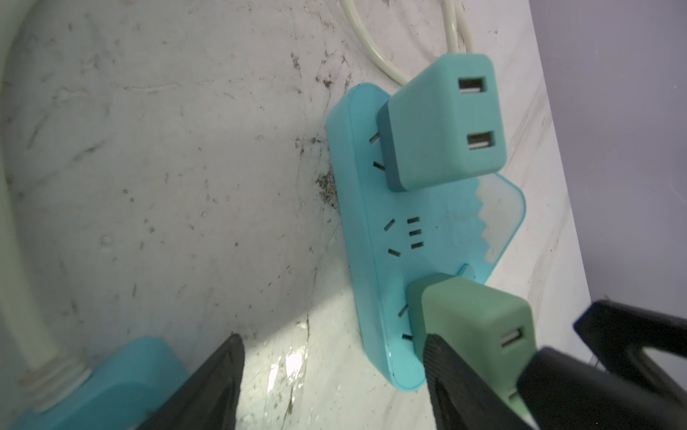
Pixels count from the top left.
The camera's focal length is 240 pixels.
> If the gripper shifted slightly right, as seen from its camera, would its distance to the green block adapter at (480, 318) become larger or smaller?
smaller
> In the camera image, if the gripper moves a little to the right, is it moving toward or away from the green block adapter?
toward
